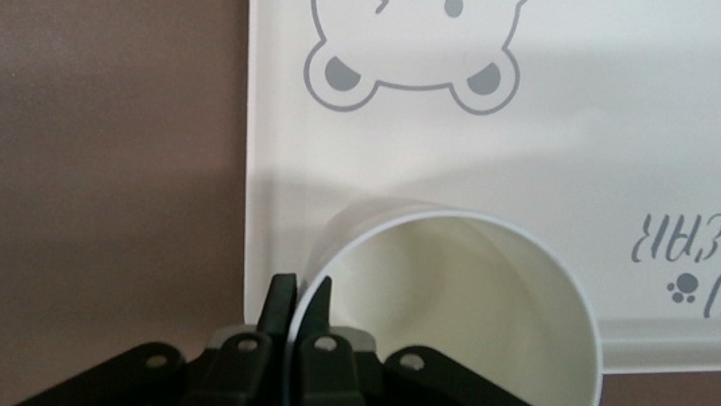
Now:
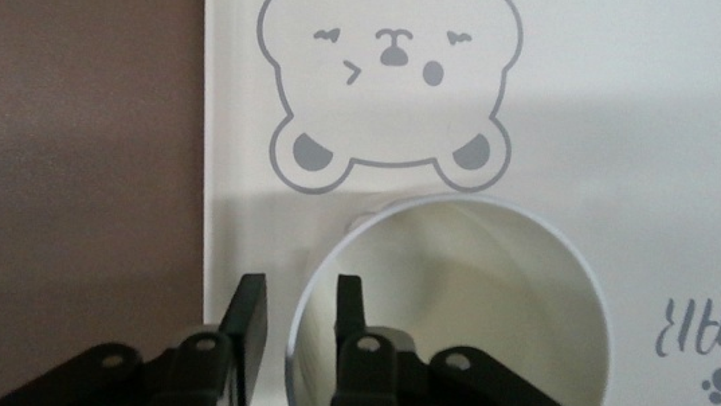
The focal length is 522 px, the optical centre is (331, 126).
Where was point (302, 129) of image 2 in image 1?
[334, 53]
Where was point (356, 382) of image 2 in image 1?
on the gripper
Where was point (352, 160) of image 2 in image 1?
[377, 82]
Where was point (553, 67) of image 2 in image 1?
[563, 4]
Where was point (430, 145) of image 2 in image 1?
[447, 71]
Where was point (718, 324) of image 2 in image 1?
[687, 237]
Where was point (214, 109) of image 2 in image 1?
[257, 31]
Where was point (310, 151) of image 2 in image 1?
[340, 73]
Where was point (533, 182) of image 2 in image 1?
[537, 107]
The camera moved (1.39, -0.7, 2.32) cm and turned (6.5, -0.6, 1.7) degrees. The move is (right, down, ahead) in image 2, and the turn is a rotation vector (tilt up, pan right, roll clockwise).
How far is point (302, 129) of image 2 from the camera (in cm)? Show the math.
Same point in image 1: (334, 53)
Lens distortion: small
With the camera's turn undone = (334, 53) rotated by (-6.5, 0.6, -1.7) degrees = (338, 113)
Disparity in x = 338 - 302 = 36 px
Pixels from centre = 338 - 331 = 7 px
Depth = (focal length * move right - pixels from centre * move ahead) / disparity = (522 * 1.39 - 7 * 2.32) / 36 = (725.58 - 16.24) / 36 = 709.34 / 36 = 19.7 cm
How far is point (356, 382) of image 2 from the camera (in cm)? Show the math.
Same point in image 1: it moves with the camera, so can't triangulate
Estimated depth ≈ 10.1 cm
